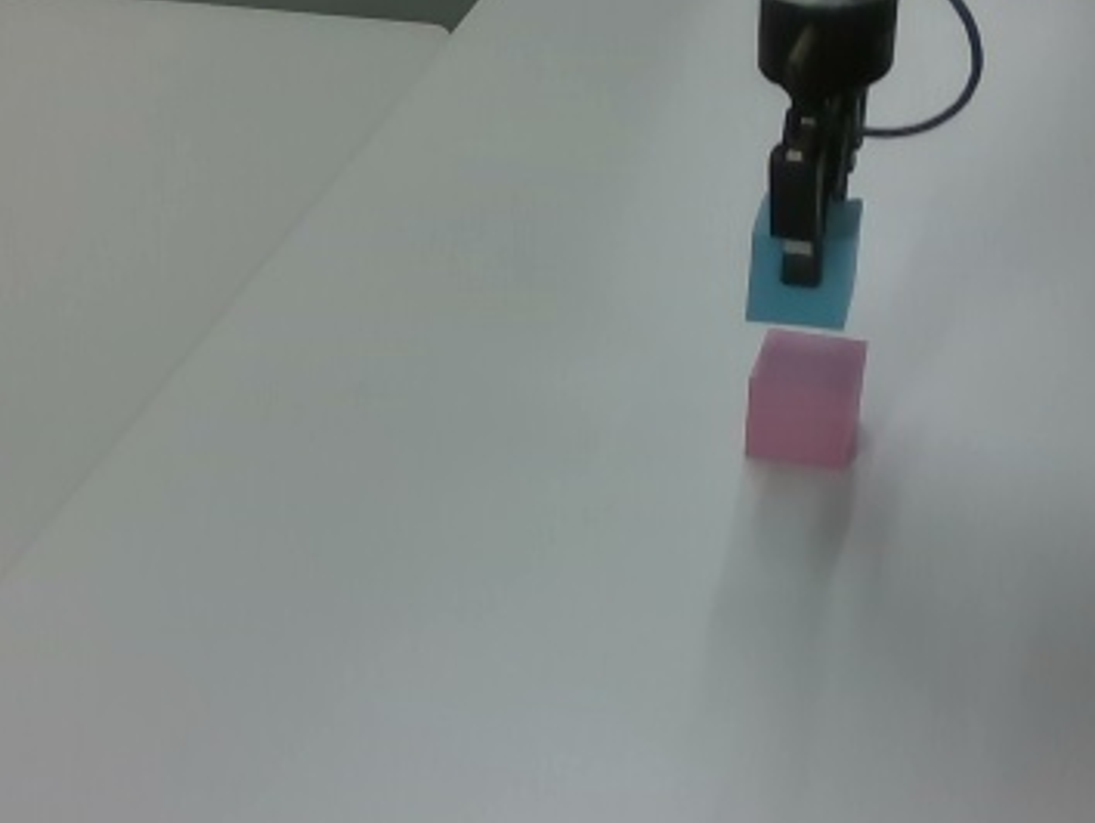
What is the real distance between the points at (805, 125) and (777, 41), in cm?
5.0
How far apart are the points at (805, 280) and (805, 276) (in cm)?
0.3
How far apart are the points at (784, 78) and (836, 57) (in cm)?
3.3
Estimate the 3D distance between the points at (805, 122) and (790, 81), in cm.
2.5
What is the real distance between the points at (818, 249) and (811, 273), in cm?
1.8
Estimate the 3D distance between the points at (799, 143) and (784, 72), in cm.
4.0
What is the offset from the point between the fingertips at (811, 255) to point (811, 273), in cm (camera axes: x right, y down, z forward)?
-0.7, 1.4, -3.2
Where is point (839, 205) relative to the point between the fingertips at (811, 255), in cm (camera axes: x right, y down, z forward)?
1.8, -3.1, 0.6
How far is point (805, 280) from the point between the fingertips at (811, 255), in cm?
4.1
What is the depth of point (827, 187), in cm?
107.4
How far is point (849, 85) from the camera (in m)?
1.034
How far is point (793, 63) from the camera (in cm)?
103.4
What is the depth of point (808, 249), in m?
1.092
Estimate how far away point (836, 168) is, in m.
1.070
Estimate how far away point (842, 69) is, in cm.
102.8
